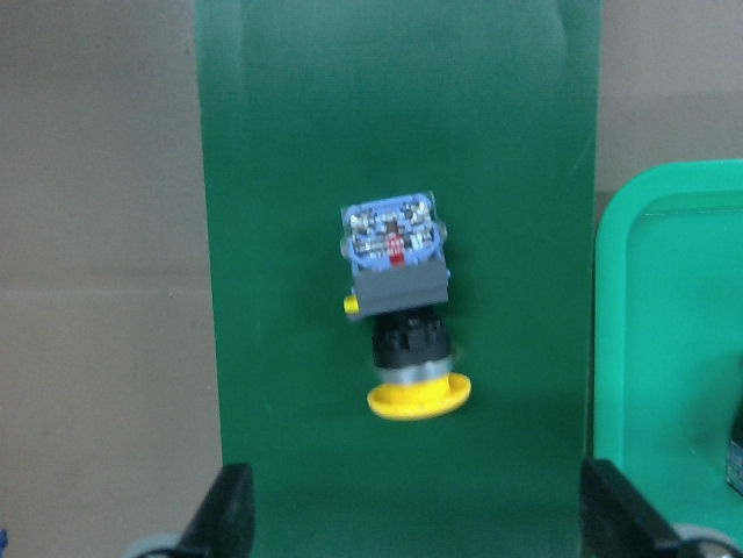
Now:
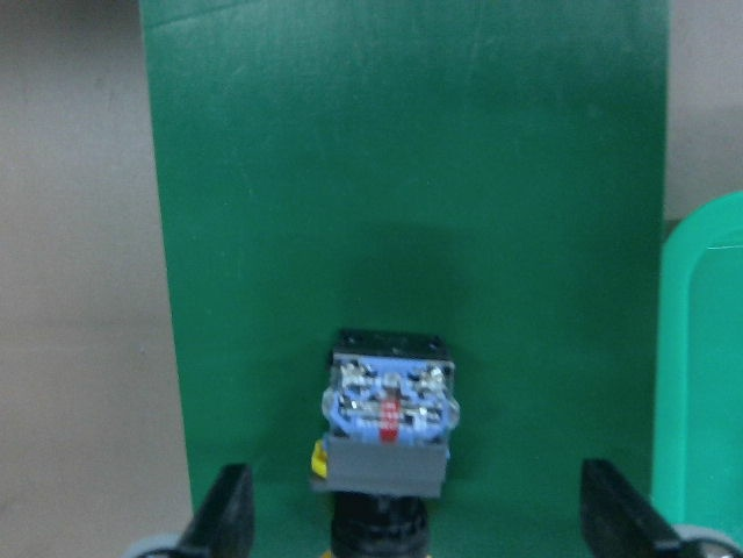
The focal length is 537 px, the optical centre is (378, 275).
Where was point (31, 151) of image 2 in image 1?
[81, 123]
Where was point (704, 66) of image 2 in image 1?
[645, 61]
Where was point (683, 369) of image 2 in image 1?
[622, 311]
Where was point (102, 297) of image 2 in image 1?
[137, 248]
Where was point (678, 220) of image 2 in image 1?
[624, 190]
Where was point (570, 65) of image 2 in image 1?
[520, 54]
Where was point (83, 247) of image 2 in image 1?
[122, 205]
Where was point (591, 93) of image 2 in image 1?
[536, 76]
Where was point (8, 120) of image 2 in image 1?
[62, 97]
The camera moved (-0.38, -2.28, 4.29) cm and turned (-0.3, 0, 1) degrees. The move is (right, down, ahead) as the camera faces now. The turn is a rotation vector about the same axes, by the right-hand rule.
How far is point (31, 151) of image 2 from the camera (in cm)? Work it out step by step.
Match in image 1: (81, 123)
Lens distortion: small
Without the rotation = (81, 123) rotated by (0.3, 0, -1) degrees = (78, 125)
Disparity in x = 78 - 31 = 47 px
Pixels from centre = 78 - 378 = -300 px
Depth = (focal length * move right - pixels from centre * move ahead) / disparity = (537 * (-0.38) - (-300) * 4.29) / 47 = (-204.06 - (-1287)) / 47 = 1082.94 / 47 = 23.0 cm
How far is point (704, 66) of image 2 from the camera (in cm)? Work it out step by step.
Match in image 1: (645, 61)
Lens distortion: small
Without the rotation = (645, 61) rotated by (0.3, 0, -1) degrees = (642, 53)
Disparity in x = 642 - 704 = -62 px
Pixels from centre = 642 - 378 = 264 px
Depth = (focal length * move right - pixels from centre * move ahead) / disparity = (537 * (-0.38) - 264 * 4.29) / (-62) = (-204.06 - 1132.56) / (-62) = -1336.62 / (-62) = 21.6 cm
